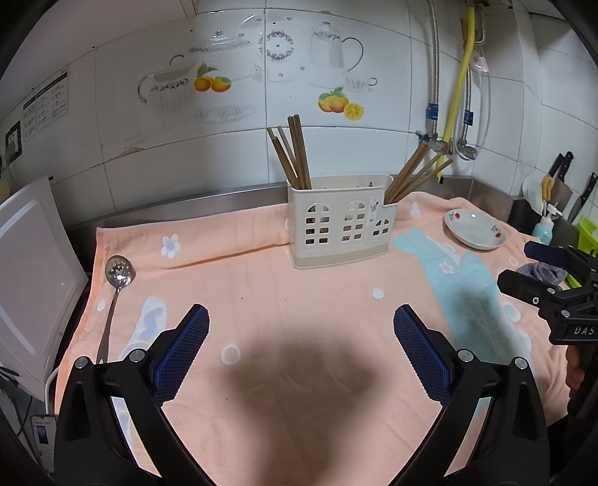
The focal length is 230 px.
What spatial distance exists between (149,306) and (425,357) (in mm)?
380

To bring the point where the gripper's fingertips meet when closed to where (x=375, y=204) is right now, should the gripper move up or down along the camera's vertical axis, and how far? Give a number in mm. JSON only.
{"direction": "up", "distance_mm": 96}

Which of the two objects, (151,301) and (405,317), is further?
(151,301)

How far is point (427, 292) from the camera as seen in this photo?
0.336 metres

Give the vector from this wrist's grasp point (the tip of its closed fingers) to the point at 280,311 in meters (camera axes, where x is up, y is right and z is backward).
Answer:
(-0.063, -0.030, -0.184)

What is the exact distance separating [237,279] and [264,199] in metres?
0.152

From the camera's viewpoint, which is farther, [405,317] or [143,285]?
[143,285]

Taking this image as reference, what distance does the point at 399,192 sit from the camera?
1.205 feet

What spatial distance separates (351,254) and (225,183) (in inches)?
10.51

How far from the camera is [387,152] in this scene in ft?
1.544

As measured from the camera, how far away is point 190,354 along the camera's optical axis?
0.085 metres

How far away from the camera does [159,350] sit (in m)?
0.068

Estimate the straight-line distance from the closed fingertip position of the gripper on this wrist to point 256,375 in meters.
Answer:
0.161

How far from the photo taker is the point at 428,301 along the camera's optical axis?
0.321 m

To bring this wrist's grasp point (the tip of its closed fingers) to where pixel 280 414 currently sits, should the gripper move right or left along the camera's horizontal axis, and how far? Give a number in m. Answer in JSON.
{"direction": "left", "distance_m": 0.021}

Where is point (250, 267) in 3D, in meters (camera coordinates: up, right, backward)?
(-0.044, -0.089, -0.396)

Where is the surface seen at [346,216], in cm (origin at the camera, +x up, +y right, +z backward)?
(3.9, 7.1, -35.6)

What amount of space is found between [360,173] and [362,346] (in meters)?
0.360

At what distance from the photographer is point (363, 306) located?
0.321 meters

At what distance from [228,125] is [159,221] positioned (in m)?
0.216

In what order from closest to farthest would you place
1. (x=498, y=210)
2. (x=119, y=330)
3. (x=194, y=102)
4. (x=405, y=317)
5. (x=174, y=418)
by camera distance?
(x=405, y=317) < (x=174, y=418) < (x=119, y=330) < (x=194, y=102) < (x=498, y=210)

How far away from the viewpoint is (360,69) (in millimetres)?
354

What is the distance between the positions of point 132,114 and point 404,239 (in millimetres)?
607

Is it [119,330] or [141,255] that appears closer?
[119,330]

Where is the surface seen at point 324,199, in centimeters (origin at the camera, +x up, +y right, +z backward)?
(6.1, 3.3, -33.2)

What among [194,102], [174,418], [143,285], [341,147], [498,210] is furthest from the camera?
[498,210]

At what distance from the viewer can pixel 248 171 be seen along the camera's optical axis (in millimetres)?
409
